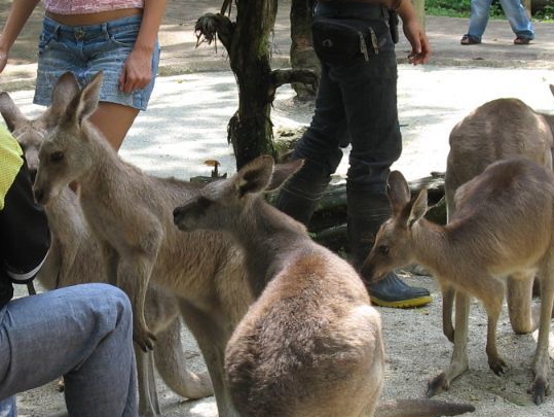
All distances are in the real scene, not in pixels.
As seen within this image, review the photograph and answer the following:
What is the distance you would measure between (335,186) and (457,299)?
6.39ft

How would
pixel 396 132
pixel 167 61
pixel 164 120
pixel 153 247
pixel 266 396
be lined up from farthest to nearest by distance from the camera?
pixel 167 61
pixel 164 120
pixel 396 132
pixel 153 247
pixel 266 396

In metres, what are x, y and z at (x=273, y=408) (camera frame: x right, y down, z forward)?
(-0.01, 0.49, 3.51)

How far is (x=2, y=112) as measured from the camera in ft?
16.0

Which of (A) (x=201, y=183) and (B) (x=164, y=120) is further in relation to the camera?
(B) (x=164, y=120)

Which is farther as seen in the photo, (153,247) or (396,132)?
(396,132)

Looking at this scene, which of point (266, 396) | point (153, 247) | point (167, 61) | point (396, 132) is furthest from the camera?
point (167, 61)

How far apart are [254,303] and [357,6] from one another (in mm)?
1704

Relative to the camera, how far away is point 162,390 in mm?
5252

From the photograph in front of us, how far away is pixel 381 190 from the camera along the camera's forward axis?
5.65m

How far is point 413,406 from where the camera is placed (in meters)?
4.67

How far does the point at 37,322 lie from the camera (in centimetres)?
361

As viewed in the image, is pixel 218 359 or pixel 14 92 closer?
pixel 218 359

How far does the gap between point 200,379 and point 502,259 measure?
116 centimetres

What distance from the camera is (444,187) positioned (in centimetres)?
661

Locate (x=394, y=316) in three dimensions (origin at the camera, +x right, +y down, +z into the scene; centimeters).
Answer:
(49, 45, 592)

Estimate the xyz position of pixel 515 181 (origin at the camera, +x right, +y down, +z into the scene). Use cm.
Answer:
(87, -10, 518)

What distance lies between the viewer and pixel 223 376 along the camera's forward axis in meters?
4.60

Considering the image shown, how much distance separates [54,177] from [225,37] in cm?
263

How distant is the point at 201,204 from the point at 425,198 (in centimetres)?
94

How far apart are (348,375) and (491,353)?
165 centimetres

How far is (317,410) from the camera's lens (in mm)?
3561

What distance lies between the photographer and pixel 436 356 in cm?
542
